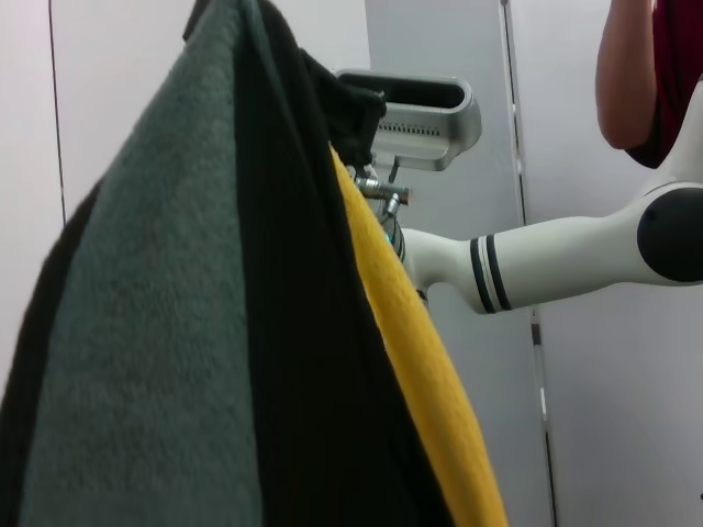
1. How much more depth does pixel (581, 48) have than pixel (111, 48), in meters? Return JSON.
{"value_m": 0.48}
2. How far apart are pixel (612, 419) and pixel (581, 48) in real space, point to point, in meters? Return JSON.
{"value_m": 0.70}
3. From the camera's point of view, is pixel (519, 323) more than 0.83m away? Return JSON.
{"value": true}
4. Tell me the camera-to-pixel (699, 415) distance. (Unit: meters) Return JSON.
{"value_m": 1.18}
